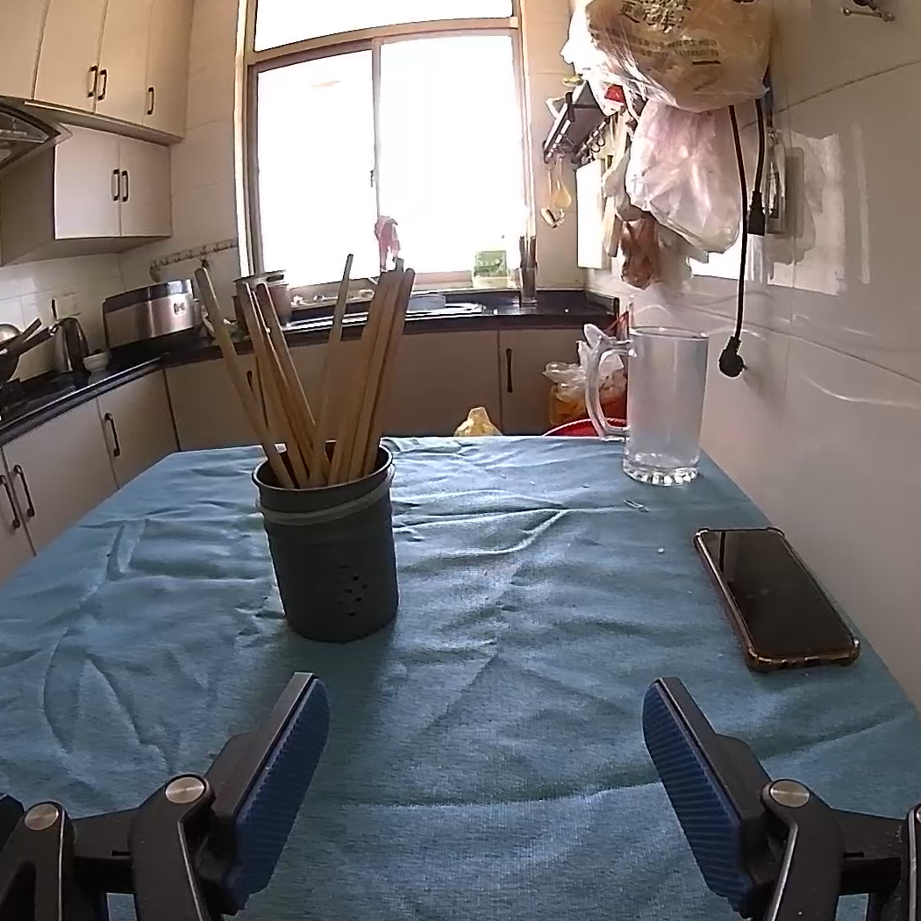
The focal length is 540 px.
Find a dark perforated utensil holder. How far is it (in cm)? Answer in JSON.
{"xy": [330, 537], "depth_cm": 28.2}
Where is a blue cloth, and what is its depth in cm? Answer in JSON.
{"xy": [486, 893], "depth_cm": 17.2}
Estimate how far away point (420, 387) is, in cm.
152.7
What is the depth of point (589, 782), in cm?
22.0
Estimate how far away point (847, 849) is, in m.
0.059
